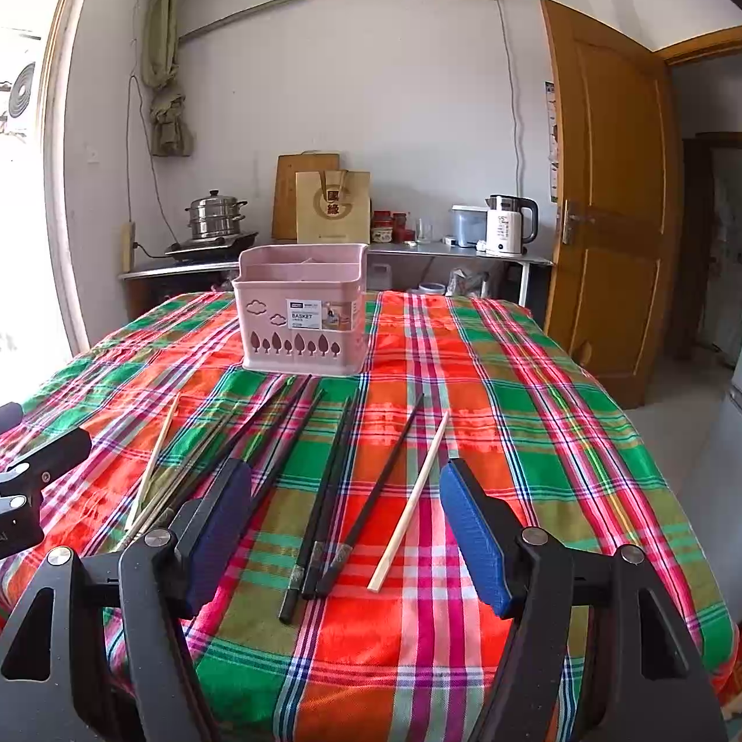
> width of the pink utensil basket?
14.8cm
> What's the straight distance from the wooden chopstick at column 411, row 499 over to the black chopsticks at column 327, row 496?
6.0cm
> What's the depth of the wooden chopstick in this frame?
23.9cm
